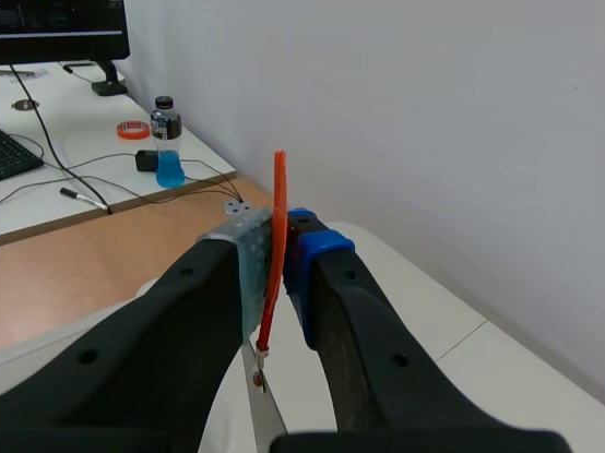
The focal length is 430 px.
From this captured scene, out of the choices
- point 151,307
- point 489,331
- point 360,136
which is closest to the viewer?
point 151,307

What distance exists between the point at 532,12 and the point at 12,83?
5.315ft

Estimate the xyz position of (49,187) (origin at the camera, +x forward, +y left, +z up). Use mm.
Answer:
(1025, 596, 93)

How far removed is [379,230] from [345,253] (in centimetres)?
76.5

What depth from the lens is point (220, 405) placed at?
1.392ft

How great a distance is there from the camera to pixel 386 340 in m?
0.070

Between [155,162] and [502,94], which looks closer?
[502,94]

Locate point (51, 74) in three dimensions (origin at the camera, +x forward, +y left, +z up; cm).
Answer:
(156.9, 91.4, 55.4)

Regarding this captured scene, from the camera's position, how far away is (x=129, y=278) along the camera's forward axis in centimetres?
83.8

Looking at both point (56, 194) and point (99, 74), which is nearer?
point (56, 194)

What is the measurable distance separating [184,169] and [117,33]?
19.84 inches

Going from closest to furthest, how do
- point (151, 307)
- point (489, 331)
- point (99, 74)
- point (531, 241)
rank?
point (151, 307)
point (489, 331)
point (531, 241)
point (99, 74)

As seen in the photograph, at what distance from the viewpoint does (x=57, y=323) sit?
74.3 centimetres

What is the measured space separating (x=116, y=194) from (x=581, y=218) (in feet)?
3.108

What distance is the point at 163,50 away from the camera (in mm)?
1315

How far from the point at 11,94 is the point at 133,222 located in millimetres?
827

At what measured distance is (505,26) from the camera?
53.9cm

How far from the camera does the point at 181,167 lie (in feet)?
3.785

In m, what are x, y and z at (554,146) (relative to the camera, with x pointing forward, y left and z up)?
(0.543, -0.332, 0.105)

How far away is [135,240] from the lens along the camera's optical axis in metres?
0.927

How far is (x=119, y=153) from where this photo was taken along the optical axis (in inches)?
46.47

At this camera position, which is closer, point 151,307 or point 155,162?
point 151,307

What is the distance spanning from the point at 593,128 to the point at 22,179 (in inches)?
45.60
